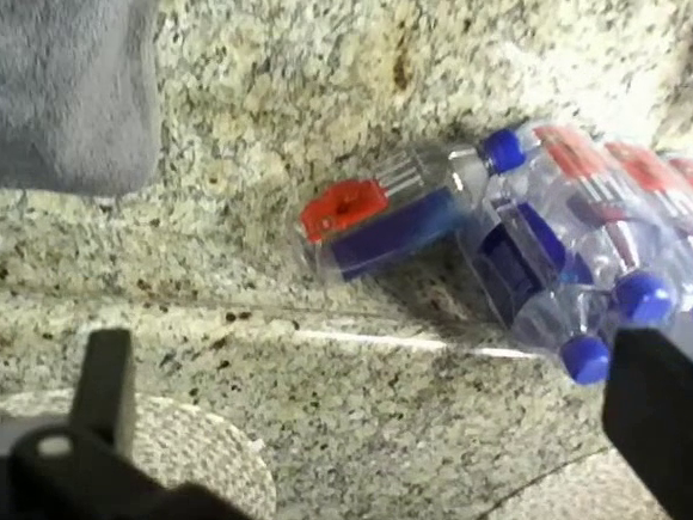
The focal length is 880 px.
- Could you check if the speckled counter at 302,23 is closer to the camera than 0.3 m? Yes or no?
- no
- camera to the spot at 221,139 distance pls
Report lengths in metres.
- 0.636 m
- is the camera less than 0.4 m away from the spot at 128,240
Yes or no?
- no
